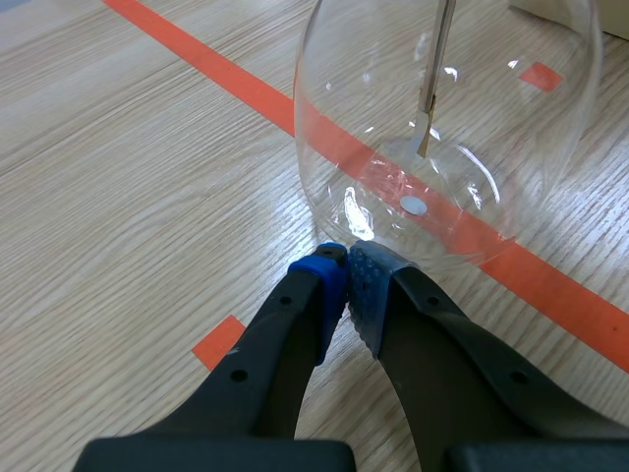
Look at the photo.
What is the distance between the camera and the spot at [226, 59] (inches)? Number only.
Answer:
9.9
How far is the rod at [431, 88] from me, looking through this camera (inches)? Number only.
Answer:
5.0
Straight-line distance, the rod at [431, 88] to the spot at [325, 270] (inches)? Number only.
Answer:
2.8
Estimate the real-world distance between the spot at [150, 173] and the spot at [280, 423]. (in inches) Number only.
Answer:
6.6
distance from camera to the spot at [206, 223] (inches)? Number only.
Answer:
7.0
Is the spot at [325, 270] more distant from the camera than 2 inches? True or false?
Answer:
true
